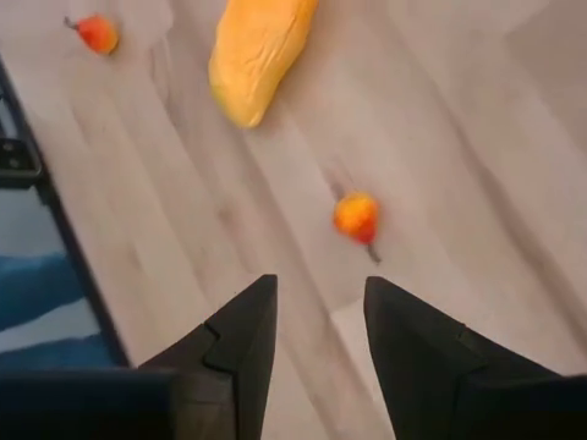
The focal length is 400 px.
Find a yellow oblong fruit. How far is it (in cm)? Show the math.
Position in the image: (263, 26)
Endpoints: (215, 44), (289, 66)
Size in pixels = √((289 - 215)² + (66 - 44)²) = 77 px
Physical size ≈ 5.1 cm
Distance from the camera = focal length × physical size / size in pixels = 400 × 5.1 / 77 = 26.5 cm
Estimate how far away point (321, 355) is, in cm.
29.4
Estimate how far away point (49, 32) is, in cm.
38.6
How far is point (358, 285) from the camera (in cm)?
28.1
